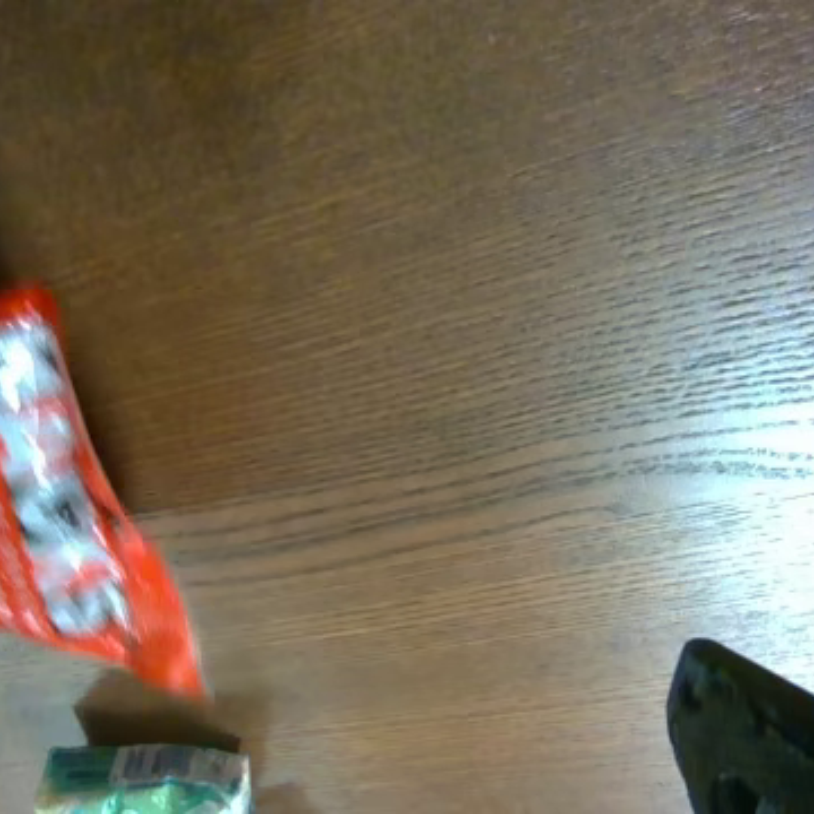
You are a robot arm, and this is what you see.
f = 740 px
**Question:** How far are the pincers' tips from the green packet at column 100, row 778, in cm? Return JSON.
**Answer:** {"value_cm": 20.1}

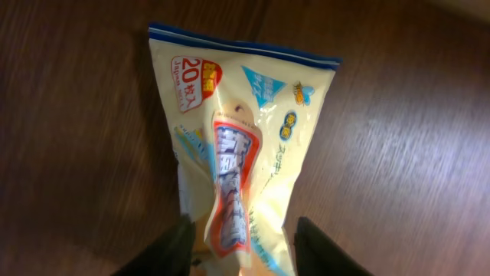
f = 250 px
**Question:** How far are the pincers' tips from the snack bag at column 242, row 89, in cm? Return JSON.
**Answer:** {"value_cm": 9.1}

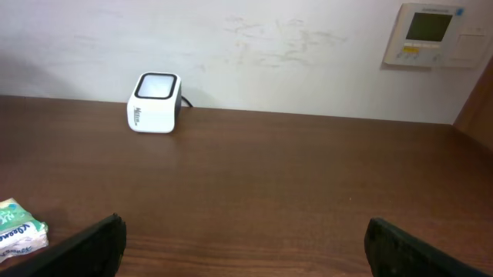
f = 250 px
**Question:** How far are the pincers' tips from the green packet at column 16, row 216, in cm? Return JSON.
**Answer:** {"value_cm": 29.1}

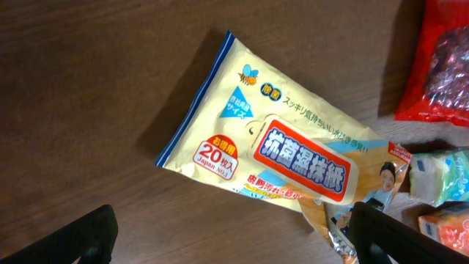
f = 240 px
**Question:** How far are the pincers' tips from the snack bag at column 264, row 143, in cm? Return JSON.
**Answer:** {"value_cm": 12.7}

